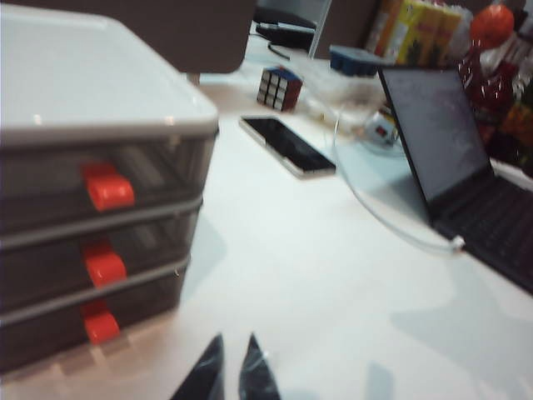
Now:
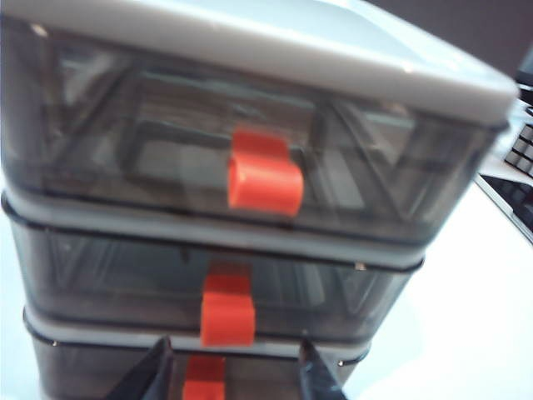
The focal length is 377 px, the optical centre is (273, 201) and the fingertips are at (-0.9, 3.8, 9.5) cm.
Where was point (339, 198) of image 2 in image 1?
[151, 182]
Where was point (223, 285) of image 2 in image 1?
[96, 253]
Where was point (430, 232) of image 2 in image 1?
[202, 185]
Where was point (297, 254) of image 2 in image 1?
[136, 221]
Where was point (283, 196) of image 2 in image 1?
[124, 195]
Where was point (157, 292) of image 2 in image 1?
[56, 271]
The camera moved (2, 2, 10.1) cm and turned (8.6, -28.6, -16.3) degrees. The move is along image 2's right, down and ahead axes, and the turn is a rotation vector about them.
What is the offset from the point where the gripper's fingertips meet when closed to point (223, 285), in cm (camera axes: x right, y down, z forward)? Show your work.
Same point in image 1: (96, 253)
Lens distortion: small
With the camera's turn undone = (96, 253) rotated by (-8.6, 28.6, 16.3) degrees = (278, 282)
Disparity in x = 278 - 223 = 55 px
Pixels from centre = 278 - 273 = 5 px
Depth = (focal length × move right - pixels from centre × move ahead) / disparity = (377 × 2 - 5 × 10.1) / 55 = (754 - 50.5) / 55 = 703.5 / 55 = 12.8 cm
Right of the camera = (x - centre x) × depth / focal length = (223 - 273) × 12.8 / 377 = -1.7 cm
Down from the camera = (y - centre y) × depth / focal length = (285 - 201) × 12.8 / 377 = 2.9 cm
Offset = (right, down, depth) - fingertips = (-1.7, 2.9, 12.8) - (-0.9, 3.8, 9.5) = (-0.8, -0.9, 3.3) cm
Between the fingers? no
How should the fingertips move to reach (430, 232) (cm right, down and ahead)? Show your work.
Same point in image 1: (202, 185)
Lens distortion: small
With the camera's turn undone = (202, 185) rotated by (-8.6, 28.6, 16.3) degrees = (392, 250)
Disparity in x = 392 - 430 = -38 px
Pixels from centre = 392 - 273 = 119 px
Depth = (focal length × move right - pixels from centre × move ahead) / disparity = (377 × 2 - 119 × 10.1) / (-38) = (754 - 1201.9) / (-38) = -447.9 / (-38) = 11.8 cm
Right of the camera = (x - centre x) × depth / focal length = (430 - 273) × 11.8 / 377 = 4.9 cm
Down from the camera = (y - centre y) × depth / focal length = (232 - 201) × 11.8 / 377 = 1.0 cm
Offset = (right, down, depth) - fingertips = (4.9, 1.0, 11.8) - (-0.9, 3.8, 9.5) = (5.8, -2.8, 2.3) cm
Between the fingers? no
